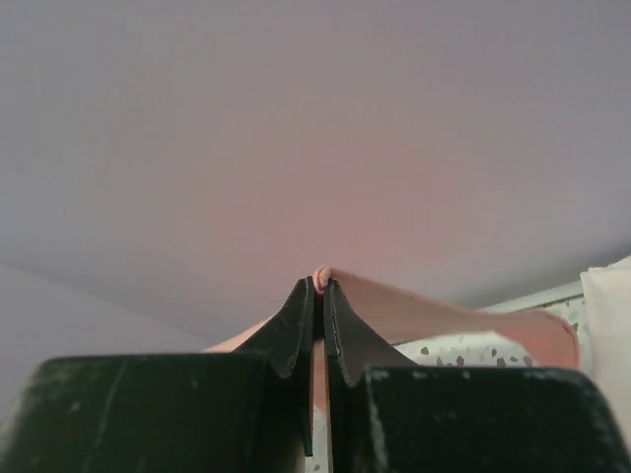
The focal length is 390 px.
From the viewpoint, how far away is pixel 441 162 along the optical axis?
399mm

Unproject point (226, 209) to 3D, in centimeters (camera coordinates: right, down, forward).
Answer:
(-13.0, -4.4, 51.8)

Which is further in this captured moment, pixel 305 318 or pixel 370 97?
pixel 370 97

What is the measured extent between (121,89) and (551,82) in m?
0.397

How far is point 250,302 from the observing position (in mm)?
746

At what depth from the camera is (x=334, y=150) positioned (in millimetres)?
406

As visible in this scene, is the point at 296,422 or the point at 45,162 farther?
the point at 45,162

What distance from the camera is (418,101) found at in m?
0.346

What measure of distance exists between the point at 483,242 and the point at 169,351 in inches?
30.61

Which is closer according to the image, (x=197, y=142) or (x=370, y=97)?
(x=370, y=97)

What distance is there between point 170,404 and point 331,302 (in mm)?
86

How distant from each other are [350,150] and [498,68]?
0.153 meters

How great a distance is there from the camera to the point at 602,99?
322mm

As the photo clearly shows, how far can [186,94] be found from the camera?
37.8 cm

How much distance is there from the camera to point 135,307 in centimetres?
87.6

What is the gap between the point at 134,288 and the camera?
78.3 centimetres

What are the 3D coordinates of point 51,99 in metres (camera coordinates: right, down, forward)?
(-0.291, -0.154, 0.410)
